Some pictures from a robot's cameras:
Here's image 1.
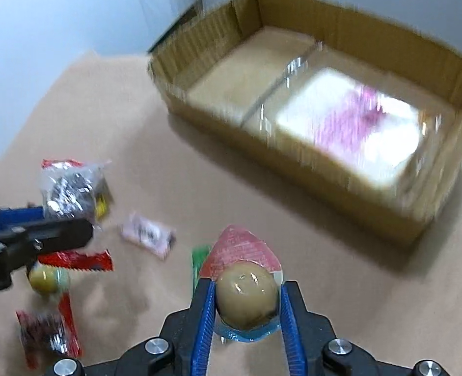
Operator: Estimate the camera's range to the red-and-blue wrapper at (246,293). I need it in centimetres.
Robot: 10.8
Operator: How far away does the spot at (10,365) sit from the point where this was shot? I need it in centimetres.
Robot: 21.8
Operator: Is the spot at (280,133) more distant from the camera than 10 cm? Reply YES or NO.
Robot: YES
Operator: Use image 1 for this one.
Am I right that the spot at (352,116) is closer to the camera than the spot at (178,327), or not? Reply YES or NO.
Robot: NO
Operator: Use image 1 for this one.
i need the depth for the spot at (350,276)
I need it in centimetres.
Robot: 19.5
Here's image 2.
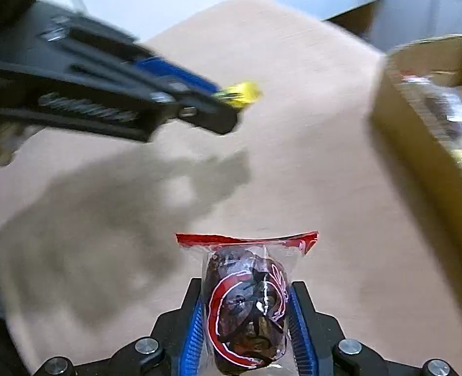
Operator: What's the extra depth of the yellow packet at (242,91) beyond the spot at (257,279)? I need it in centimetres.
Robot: 8.0
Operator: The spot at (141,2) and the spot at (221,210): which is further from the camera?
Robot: spot at (141,2)
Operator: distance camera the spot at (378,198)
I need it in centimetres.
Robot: 18.7
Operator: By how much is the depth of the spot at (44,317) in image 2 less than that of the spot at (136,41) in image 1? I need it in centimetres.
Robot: 38.7
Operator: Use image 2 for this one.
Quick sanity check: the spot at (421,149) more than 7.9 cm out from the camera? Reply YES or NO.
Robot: YES
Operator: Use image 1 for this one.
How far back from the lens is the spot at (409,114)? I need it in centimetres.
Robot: 19.4
